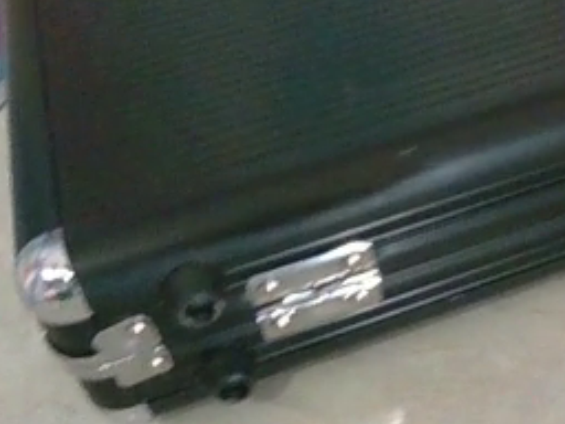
1. I need to know which of the spot at (480, 173) and the spot at (206, 25) is farther from the camera.
The spot at (206, 25).
2. At what distance from the camera does the spot at (305, 281) appear? No need to be exact.
Approximately 21 centimetres.
3. what is distance of the spot at (274, 5) to the camera
No need to be exact.
Approximately 26 centimetres.
4. Straight-line distance, the spot at (206, 25) to the spot at (305, 281)? No need to be exact.
Approximately 9 centimetres.
5. Find the real distance, not the image one, between the spot at (435, 56) and the spot at (274, 5). No need to be exact.
Approximately 6 centimetres.
6. Estimate the true distance between the spot at (480, 173) and the spot at (294, 350). No need to be exact.
Approximately 7 centimetres.
7. depth from camera for the spot at (294, 350)
No need to be exact.
Approximately 23 centimetres.
8. How far is the spot at (435, 56) from where the picture was taken? No need to be exact.
Approximately 23 centimetres.
